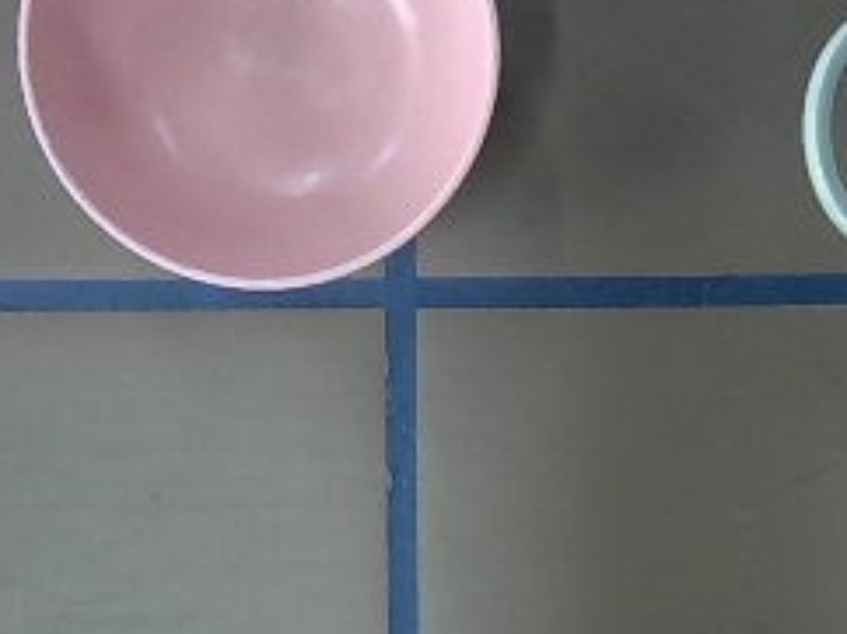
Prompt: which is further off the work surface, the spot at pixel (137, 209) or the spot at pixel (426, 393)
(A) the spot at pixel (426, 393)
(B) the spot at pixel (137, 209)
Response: (B) the spot at pixel (137, 209)

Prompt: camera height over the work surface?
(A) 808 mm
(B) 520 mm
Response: (B) 520 mm

